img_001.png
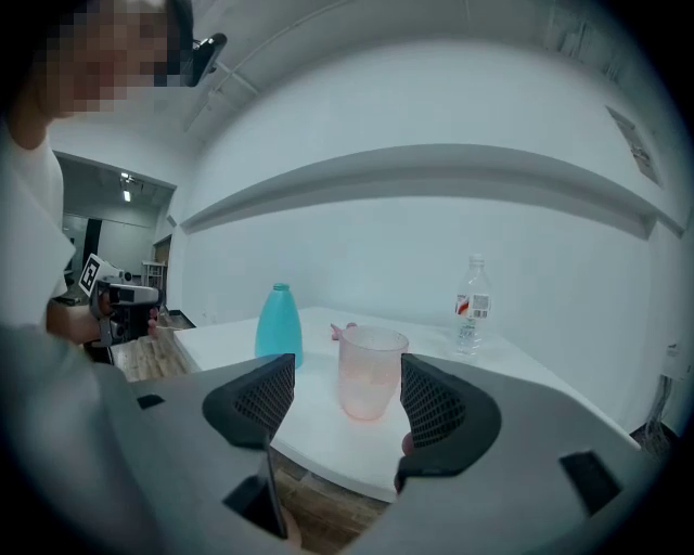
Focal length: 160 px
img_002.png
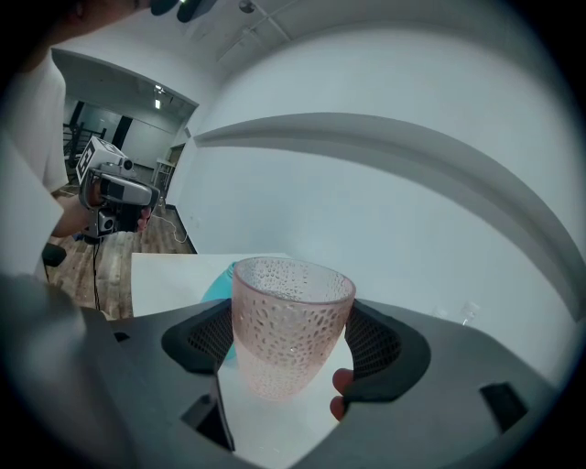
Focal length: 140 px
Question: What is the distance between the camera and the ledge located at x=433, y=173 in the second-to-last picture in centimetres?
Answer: Approximately 65 centimetres.

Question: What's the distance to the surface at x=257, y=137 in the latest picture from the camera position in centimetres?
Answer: Somewhere near 108 centimetres.

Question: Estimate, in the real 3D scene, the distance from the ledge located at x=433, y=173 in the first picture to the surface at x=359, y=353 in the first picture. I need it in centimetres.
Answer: My estimate is 85 centimetres.

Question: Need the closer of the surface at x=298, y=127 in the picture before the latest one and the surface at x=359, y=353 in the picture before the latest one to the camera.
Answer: Closer: the surface at x=359, y=353 in the picture before the latest one

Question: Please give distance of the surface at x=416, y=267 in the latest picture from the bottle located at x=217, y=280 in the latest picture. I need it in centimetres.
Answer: Around 66 centimetres.

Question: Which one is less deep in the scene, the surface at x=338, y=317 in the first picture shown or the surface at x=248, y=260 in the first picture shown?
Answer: That would be the surface at x=338, y=317 in the first picture shown.

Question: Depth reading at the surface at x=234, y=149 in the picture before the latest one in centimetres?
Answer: Approximately 122 centimetres.

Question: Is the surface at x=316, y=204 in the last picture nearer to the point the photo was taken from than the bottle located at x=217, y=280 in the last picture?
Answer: No

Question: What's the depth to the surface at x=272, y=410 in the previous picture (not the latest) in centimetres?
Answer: Around 7 centimetres.

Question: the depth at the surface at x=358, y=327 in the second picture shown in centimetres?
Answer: 7 centimetres.

